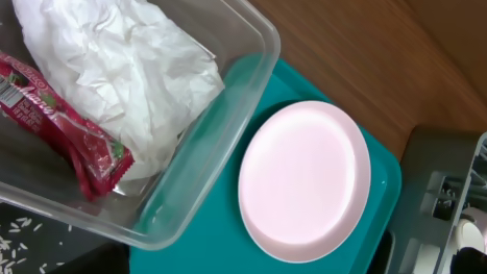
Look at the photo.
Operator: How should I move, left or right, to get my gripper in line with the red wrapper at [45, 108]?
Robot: left
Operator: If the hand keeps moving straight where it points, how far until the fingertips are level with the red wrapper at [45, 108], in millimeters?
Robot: 142 millimeters
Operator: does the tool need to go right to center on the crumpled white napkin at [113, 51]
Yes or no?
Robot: no
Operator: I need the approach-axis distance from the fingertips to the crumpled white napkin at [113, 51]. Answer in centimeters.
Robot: 19.6 centimeters
